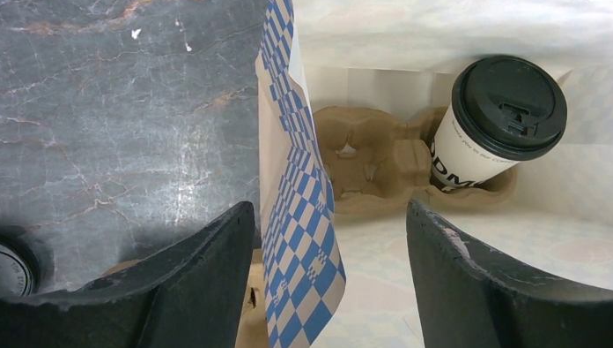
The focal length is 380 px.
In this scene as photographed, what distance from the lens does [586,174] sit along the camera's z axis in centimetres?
32.4

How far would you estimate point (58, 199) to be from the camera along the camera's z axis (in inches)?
14.73

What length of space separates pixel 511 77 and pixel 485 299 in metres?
0.267

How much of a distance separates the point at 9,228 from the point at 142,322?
0.395 m

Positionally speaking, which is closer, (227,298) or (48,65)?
(227,298)

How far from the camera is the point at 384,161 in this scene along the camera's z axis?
380mm

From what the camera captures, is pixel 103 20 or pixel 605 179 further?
pixel 103 20

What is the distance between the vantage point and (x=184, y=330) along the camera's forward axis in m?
0.082

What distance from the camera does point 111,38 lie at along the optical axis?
358 mm

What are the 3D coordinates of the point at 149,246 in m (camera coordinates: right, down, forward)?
(-0.154, 0.071, 0.391)

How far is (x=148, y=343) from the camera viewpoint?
0.068 m

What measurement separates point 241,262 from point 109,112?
0.301m

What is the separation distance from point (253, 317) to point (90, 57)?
0.934 feet

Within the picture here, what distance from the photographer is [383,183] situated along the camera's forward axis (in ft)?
1.246

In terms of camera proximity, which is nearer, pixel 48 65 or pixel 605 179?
pixel 605 179

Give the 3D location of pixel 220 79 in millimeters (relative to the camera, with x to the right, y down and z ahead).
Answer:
(-83, -92, 375)

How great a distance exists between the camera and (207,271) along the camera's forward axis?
0.097m
